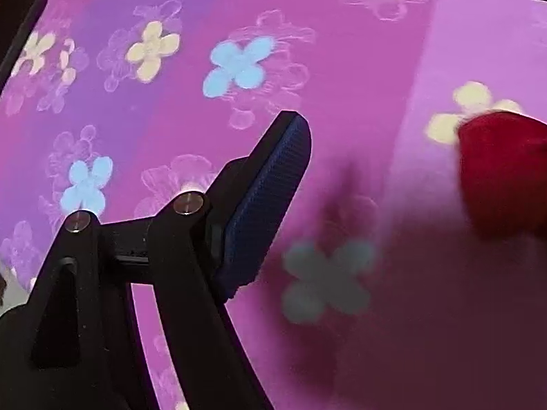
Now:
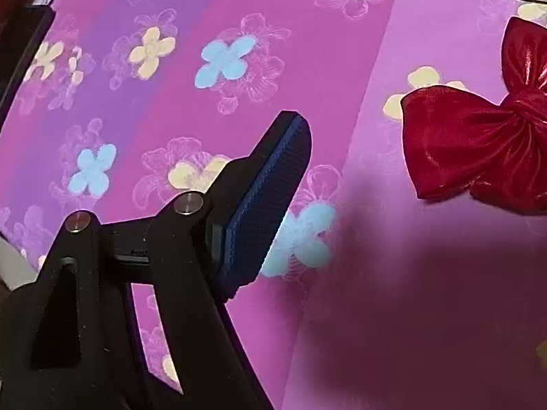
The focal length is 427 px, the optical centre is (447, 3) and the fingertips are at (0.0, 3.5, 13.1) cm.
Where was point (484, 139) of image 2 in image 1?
out of view
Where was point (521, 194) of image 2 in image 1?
out of view
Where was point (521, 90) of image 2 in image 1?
out of view
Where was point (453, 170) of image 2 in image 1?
[516, 207]
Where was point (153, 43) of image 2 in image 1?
[155, 40]
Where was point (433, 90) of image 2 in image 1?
[492, 116]
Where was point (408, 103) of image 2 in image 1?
[465, 131]
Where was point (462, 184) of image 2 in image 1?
[525, 223]
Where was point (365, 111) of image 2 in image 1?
[406, 133]
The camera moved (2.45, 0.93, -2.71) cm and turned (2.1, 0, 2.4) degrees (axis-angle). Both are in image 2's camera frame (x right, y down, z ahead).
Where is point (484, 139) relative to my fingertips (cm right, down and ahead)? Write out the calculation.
Match in image 1: out of view, so can't triangulate
Depth ≈ 16.5 cm
Right of the camera ≈ 1.5 cm
Down from the camera ≈ 5.5 cm
Offset = (right, down, depth) - fingertips = (1.5, 5.5, 16.5) - (0.0, 3.5, 13.1) = (1.5, 2.0, 3.4) cm
If I closed now, would that point be between the fingertips? no
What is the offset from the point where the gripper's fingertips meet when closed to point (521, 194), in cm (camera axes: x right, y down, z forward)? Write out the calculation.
Match in image 1: out of view, so can't triangulate
Depth ≈ 15.1 cm
Right of the camera ≈ 2.9 cm
Down from the camera ≈ 7.4 cm
Offset = (right, down, depth) - fingertips = (2.9, 7.4, 15.1) - (0.0, 3.5, 13.1) = (2.9, 3.9, 2.0) cm
If I closed now, would that point be between the fingertips? no
